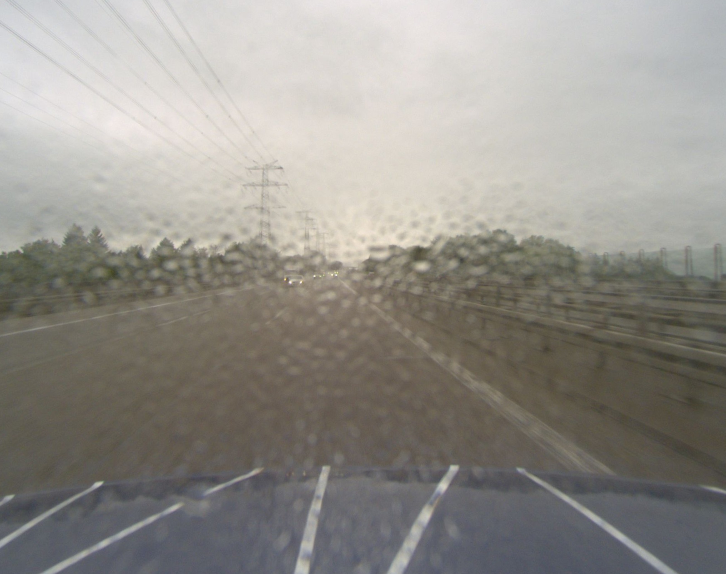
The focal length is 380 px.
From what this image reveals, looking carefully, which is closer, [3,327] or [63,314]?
[3,327]

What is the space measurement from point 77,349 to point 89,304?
1528cm

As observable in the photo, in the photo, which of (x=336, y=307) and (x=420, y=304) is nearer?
(x=420, y=304)

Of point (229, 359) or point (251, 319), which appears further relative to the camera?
point (251, 319)

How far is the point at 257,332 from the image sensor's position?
36.4 ft

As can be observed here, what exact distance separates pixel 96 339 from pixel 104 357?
2881 millimetres

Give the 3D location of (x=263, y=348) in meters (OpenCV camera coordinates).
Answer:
(-2.35, 1.40, 8.54)

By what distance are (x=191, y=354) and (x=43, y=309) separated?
52.6 ft

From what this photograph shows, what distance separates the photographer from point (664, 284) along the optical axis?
30.9 metres

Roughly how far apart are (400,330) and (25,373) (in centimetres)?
844

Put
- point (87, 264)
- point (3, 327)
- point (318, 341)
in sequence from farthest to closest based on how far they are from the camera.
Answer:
point (87, 264), point (3, 327), point (318, 341)

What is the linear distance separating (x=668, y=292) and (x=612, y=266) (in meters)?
6.18

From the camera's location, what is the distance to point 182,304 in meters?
21.9

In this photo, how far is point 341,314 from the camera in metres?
15.3

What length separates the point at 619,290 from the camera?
35644mm

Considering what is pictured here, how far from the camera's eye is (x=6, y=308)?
1518cm

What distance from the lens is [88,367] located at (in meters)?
6.99

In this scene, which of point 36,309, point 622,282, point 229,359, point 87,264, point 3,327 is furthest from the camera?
point 87,264

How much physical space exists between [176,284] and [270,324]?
28.0 metres

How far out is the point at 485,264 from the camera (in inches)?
2559

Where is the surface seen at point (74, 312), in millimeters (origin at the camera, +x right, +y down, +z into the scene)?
(-14598, 1311, 17719)

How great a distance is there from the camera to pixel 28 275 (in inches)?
1920

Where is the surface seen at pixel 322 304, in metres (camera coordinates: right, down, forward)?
(-2.29, 0.90, 19.90)
